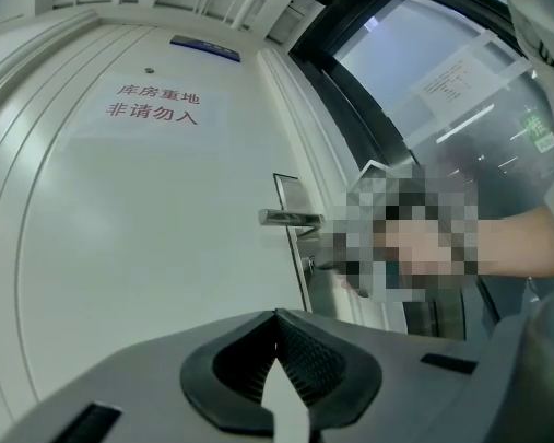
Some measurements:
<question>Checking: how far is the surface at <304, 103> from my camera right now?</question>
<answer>It's about 49.9 centimetres away.</answer>
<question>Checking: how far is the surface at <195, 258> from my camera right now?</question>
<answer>It's about 20.7 centimetres away.</answer>
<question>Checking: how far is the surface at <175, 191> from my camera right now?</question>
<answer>It's about 22.5 centimetres away.</answer>
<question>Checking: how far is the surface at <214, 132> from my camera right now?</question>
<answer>It's about 30.9 centimetres away.</answer>
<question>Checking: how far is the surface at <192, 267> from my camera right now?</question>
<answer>It's about 20.1 centimetres away.</answer>
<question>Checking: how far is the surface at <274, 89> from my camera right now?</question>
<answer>It's about 51.4 centimetres away.</answer>
